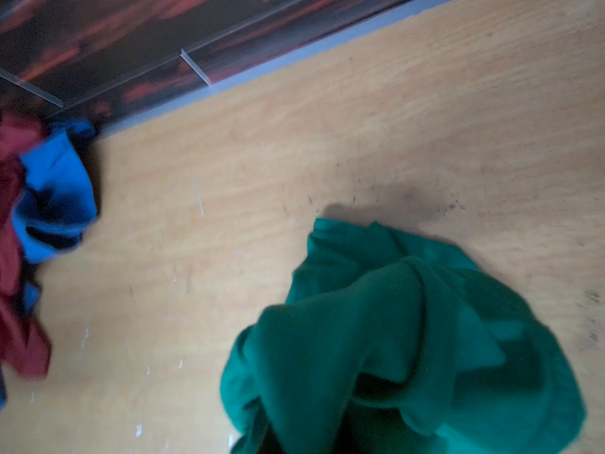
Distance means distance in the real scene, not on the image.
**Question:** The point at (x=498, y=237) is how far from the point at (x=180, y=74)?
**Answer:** 40.6 centimeters.

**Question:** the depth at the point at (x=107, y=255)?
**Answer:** 34.2 centimeters.

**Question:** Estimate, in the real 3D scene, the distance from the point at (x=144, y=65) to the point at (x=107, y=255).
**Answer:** 24.0 centimeters.

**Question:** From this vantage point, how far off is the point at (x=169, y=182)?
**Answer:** 33.8 centimeters.

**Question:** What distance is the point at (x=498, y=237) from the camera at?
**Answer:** 21.7 centimeters.

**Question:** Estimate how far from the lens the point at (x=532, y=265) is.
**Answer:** 20.6 centimeters.

